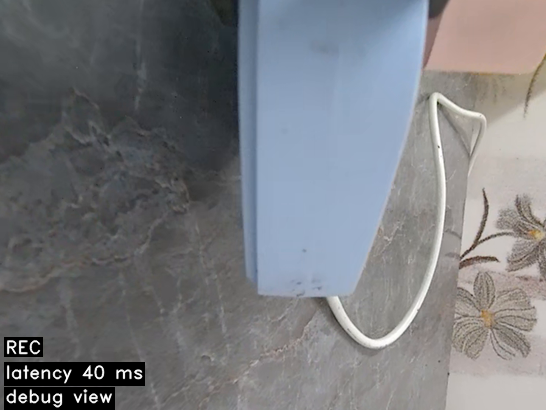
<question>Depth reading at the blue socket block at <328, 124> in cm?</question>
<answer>8.0</answer>
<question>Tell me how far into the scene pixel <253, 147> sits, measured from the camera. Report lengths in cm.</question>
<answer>8.3</answer>
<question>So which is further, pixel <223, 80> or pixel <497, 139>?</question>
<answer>pixel <497, 139></answer>
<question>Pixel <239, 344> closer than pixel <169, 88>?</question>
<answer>no</answer>
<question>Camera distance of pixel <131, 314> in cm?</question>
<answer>13.9</answer>
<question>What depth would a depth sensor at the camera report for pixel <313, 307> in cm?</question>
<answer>23.0</answer>
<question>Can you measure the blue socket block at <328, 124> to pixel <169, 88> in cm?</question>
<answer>8.0</answer>
